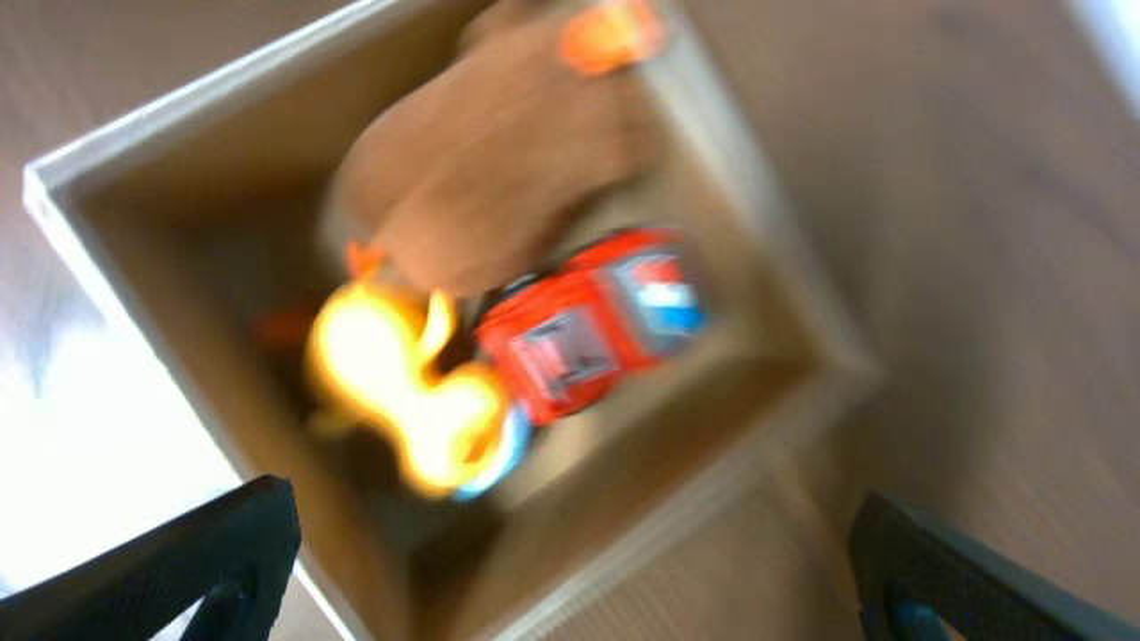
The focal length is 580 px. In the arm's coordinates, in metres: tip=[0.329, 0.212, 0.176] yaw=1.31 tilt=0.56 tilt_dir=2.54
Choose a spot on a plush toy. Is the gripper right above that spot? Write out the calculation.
Plush toy: pixel (476, 166)
Going straight down, the gripper lands at: (495, 438)
Error right in the picture ≈ -0.012 m
Error up in the picture ≈ 0.093 m
Picture right, in the arm's axes = (cos(yaw), sin(yaw)) = (cos(1.31), sin(1.31)) = (0.258, 0.966)
Picture up, in the arm's axes = (-sin(yaw), cos(yaw)) = (-0.966, 0.258)
Move = error right × picture right + error up × picture up = -0.012 × (0.258, 0.966) + 0.093 × (-0.966, 0.258) = (-0.093, 0.012) m
New position = tip + move = (0.329, 0.212) + (-0.093, 0.012) = (0.236, 0.224) m
Length of the move = √((-0.093)² + 0.012²) = 0.094 m
Lined up (within 0.02 m)? 0.094 ≥ 0.02, so no
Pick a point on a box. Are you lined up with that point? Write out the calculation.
Box: pixel (175, 202)
Going straight down, the gripper lands at: (495, 438)
Error right in the picture ≈ -0.116 m
Error up in the picture ≈ 0.084 m
Picture right, in the arm's axes = (cos(yaw), sin(yaw)) = (cos(1.31), sin(1.31)) = (0.258, 0.966)
Picture up, in the arm's axes = (-sin(yaw), cos(yaw)) = (-0.966, 0.258)
Move = error right × picture right + error up × picture up = -0.116 × (0.258, 0.966) + 0.084 × (-0.966, 0.258) = (-0.111, -0.090) m
New position = tip + move = (0.329, 0.212) + (-0.111, -0.090) = (0.218, 0.122) m
Length of the move = √((-0.111)² + (-0.090)²) = 0.143 m
Lined up (within 0.02 m)? 0.143 ≥ 0.02, so no
